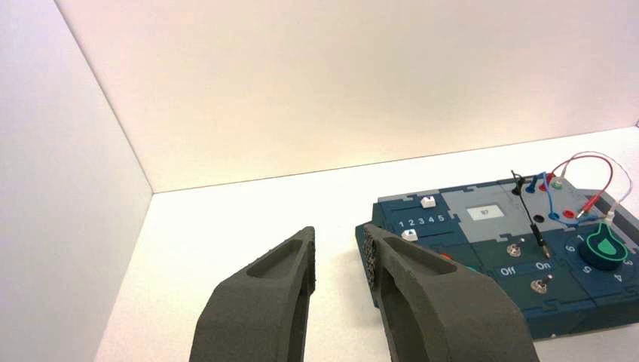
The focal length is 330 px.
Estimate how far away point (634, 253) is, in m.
0.42
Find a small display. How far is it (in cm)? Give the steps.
Pixel: (489, 211)
Edge pixels: (470, 214), (500, 210)
Apparent size = √((500 − 470)² + (214 − 210)²) = 30 px
True size ≈ 4.7 cm
Distance = focal length × true size ÷ apparent size = 330 × 4.7 ÷ 30 = 51.7 cm
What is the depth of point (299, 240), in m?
0.12
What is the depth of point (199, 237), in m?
0.60
